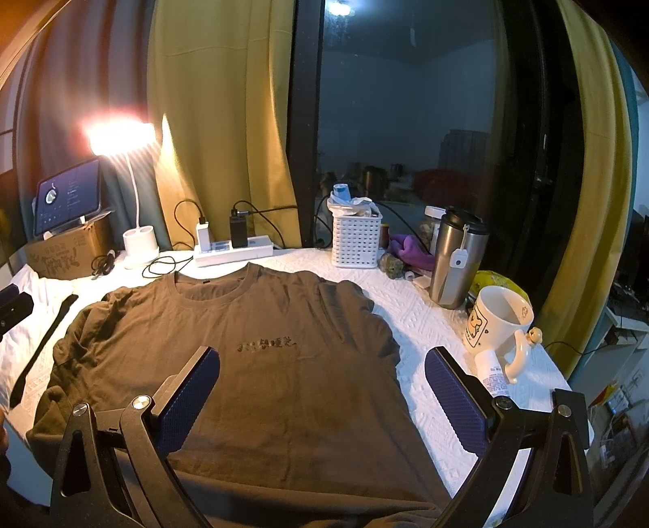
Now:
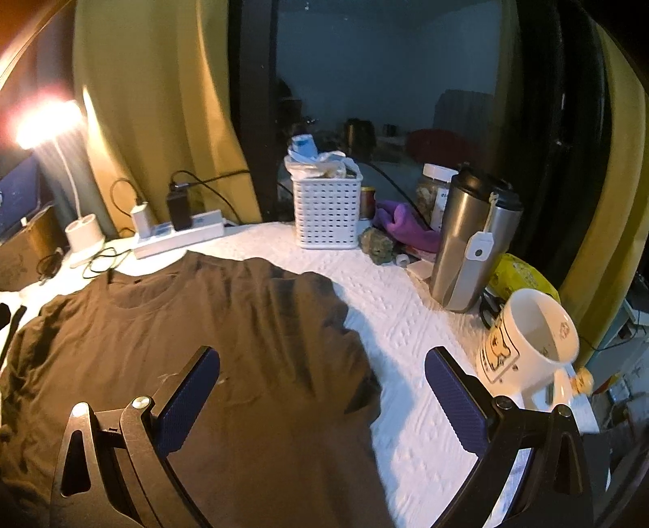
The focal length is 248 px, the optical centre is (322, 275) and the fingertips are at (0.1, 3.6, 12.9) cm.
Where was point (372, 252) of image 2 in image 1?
[388, 270]
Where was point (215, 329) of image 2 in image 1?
[282, 315]
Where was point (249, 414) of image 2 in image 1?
[313, 364]
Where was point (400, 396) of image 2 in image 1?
[412, 354]
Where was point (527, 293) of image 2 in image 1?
[495, 288]
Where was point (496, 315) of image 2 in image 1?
[473, 304]
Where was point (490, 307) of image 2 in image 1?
[472, 304]
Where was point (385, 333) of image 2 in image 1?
[399, 319]
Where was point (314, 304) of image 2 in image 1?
[352, 298]
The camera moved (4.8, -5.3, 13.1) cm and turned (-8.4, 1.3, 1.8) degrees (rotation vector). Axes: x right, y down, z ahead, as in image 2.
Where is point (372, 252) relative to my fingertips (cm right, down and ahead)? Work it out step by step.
In image 1: (388, 270)
Lens distortion: small
Corrected for the turn = (388, 270) rotated by (8.4, -1.3, -1.8) degrees = (382, 231)
Shift in y = 231 - 252 = -21 px
Pixels from centre = 231 - 275 = -44 px
Depth = (focal length * move down - pixels from centre * move ahead) / shift = (248 * (-5.3) - (-44) * 13.1) / (-21) = (-1314.4 - (-576.4)) / (-21) = -738 / (-21) = 35.1 cm
Right of the camera: about 7.2 cm
Down from the camera: about -3.3 cm
Offset = (right, down, depth) - fingertips = (7.2, -3.3, 35.1) - (0.1, 3.6, 12.9) = (7.1, -6.9, 22.2) cm
If I closed now, would that point be between the fingertips? no
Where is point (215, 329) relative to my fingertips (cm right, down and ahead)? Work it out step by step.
In image 1: (282, 315)
Lens distortion: too large to triangulate
Depth by eye: about 25.2 cm
Right of the camera: about -11.9 cm
Down from the camera: about 5.9 cm
Offset = (right, down, depth) - fingertips = (-11.9, 5.9, 25.2) - (0.1, 3.6, 12.9) = (-12.0, 2.3, 12.3) cm
If I closed now, would that point be between the fingertips? no
